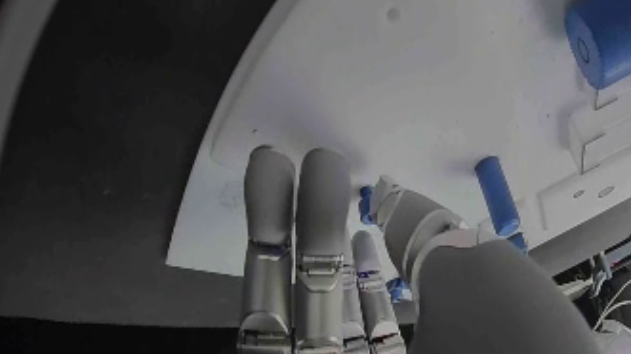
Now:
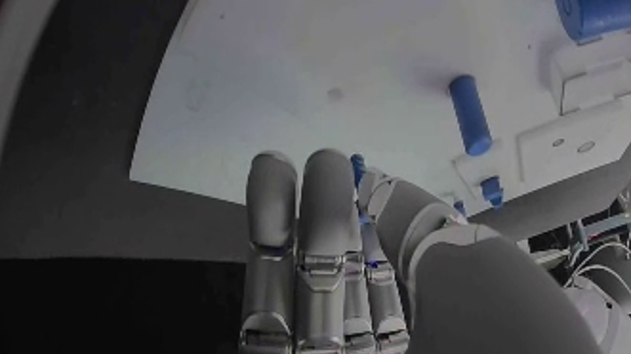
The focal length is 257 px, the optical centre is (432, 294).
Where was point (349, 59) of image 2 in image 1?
[378, 152]
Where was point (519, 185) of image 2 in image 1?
[542, 234]
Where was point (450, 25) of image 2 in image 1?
[473, 109]
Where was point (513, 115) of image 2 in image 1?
[535, 177]
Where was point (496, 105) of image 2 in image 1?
[518, 171]
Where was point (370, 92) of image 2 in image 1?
[398, 178]
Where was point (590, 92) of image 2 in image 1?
[608, 148]
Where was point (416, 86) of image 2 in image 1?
[442, 167]
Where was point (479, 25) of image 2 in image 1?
[500, 105]
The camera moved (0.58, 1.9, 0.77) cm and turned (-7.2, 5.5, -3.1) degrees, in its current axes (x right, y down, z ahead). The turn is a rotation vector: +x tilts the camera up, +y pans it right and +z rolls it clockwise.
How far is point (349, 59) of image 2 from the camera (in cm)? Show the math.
In image 1: (378, 152)
Lens distortion: too large to triangulate
Depth by eye ≈ 10.6 cm
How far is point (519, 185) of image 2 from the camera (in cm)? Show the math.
In image 1: (542, 234)
Lens distortion: too large to triangulate
Depth by eye ≈ 32.8 cm
